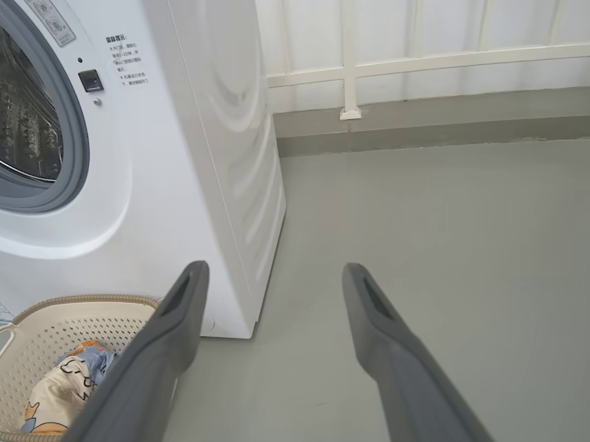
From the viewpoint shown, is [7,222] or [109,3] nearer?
[109,3]

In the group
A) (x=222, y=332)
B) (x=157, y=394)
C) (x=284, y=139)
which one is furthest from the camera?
(x=284, y=139)

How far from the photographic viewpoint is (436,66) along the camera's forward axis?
3.466ft

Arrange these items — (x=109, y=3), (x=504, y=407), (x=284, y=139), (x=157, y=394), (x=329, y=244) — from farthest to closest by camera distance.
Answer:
(x=284, y=139) → (x=329, y=244) → (x=504, y=407) → (x=109, y=3) → (x=157, y=394)

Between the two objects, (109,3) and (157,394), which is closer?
(157,394)

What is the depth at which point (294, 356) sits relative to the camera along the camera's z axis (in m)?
0.563

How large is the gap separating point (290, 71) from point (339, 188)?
0.470 metres

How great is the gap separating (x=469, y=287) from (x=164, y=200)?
0.540 meters

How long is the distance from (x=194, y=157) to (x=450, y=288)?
50.7 cm

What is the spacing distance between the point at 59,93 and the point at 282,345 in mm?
482

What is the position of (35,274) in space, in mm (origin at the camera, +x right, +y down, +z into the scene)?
(-436, 90, 533)

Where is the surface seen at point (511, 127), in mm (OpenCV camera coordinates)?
(606, -266, 1004)

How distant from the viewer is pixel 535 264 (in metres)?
0.657

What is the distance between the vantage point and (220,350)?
0.585 metres

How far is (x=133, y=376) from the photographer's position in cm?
5.9

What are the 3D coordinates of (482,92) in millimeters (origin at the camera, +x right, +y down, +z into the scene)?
(629, -434, 1191)

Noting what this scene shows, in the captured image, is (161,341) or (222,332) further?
(222,332)

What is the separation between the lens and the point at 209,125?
40.9 cm

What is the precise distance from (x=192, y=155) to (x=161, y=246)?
0.155 m

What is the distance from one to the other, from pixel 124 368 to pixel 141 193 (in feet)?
1.242

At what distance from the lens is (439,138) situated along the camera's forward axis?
3.453 feet

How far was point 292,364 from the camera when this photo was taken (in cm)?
55.2

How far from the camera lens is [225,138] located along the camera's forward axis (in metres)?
0.461
